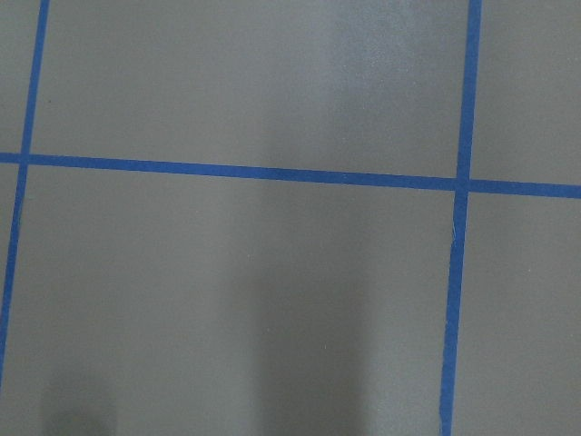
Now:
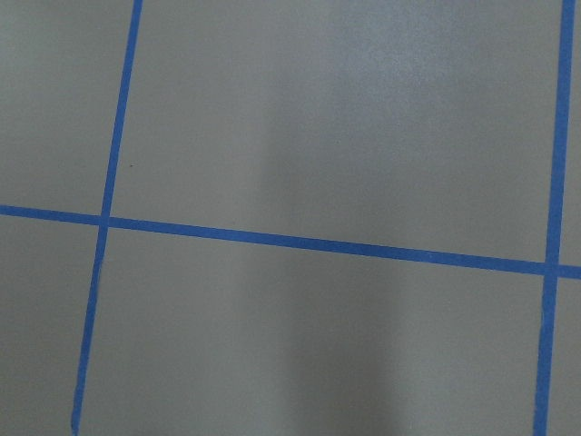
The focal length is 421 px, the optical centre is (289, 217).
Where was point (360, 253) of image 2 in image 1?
[277, 178]
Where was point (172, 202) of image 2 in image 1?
[91, 136]
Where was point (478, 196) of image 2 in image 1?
[391, 115]
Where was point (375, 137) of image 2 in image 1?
[290, 61]
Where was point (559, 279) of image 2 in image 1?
[470, 193]
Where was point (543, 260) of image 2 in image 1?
[455, 175]
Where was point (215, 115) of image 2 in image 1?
[132, 47]
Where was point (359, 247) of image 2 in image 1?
[276, 172]
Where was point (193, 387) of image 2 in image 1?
[116, 320]
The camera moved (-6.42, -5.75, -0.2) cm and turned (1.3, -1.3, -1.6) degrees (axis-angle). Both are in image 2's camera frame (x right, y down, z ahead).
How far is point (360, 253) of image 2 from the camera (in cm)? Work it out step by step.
In image 1: (277, 178)
Lens distortion: small
Corrected for the turn = (277, 178) rotated by (-1.3, 1.3, 1.6) degrees = (288, 187)
Parallax in x = 288 - 360 = -72 px
Pixels from centre = 288 - 289 = -1 px
Depth = (focal length * move right - pixels from centre * move ahead) / parallax = (421 * (-6.42) - (-1) * (-0.2)) / (-72) = (-2702.82 - 0.2) / (-72) = -2703.02 / (-72) = 37.5 cm
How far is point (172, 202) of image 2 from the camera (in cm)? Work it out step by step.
In image 1: (91, 136)
Lens distortion: small
Corrected for the turn = (91, 136) rotated by (-1.3, 1.3, 1.6) degrees = (106, 141)
Parallax in x = 106 - 172 = -66 px
Pixels from centre = 106 - 289 = -183 px
Depth = (focal length * move right - pixels from centre * move ahead) / parallax = (421 * (-6.42) - (-183) * (-0.2)) / (-66) = (-2702.82 - 36.6) / (-66) = -2739.42 / (-66) = 41.5 cm
